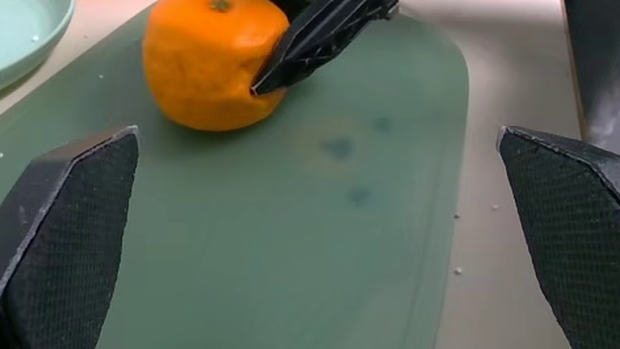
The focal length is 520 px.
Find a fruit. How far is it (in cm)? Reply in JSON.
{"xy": [212, 34], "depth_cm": 21.0}
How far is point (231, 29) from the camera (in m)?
0.212
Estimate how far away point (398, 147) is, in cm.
24.7
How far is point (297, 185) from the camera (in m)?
0.222
